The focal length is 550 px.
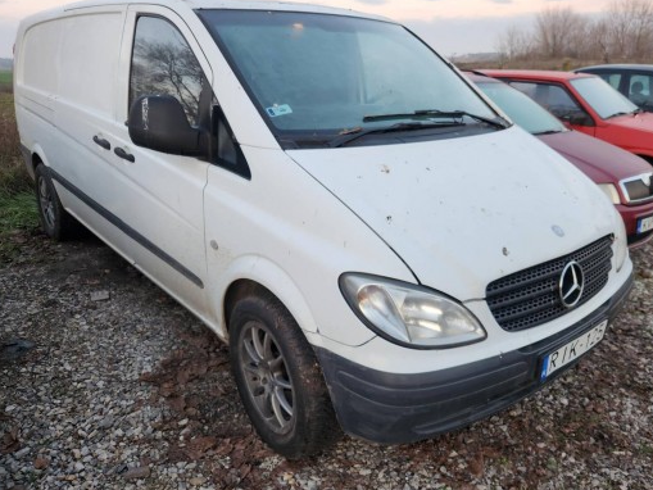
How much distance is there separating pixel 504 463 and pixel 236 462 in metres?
1.19

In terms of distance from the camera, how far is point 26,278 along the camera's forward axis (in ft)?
14.4

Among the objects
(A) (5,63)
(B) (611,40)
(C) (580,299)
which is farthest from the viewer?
(B) (611,40)

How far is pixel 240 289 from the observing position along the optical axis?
7.98 ft

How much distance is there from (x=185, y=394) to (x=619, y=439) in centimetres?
218

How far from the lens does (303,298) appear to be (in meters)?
2.03

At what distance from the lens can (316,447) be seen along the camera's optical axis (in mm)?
2248

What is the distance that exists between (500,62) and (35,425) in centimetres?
3868

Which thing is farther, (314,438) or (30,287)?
(30,287)

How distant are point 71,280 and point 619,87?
24.9 ft

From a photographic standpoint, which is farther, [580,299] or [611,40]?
[611,40]

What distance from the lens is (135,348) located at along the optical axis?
3368 mm

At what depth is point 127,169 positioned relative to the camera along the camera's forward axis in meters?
3.19

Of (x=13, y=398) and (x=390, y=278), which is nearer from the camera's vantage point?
(x=390, y=278)

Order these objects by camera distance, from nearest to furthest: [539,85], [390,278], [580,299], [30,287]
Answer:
[390,278], [580,299], [30,287], [539,85]

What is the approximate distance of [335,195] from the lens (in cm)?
206

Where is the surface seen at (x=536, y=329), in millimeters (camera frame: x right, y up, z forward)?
(813, -325, 2084)

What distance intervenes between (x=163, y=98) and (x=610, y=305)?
219 cm

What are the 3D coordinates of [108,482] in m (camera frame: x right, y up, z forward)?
(-0.92, -1.01, 2.34)

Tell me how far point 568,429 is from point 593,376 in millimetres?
552

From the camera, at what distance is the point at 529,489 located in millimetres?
2268

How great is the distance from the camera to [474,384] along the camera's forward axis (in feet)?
6.28

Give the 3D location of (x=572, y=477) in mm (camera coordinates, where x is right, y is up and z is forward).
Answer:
(1073, -1014, 2327)
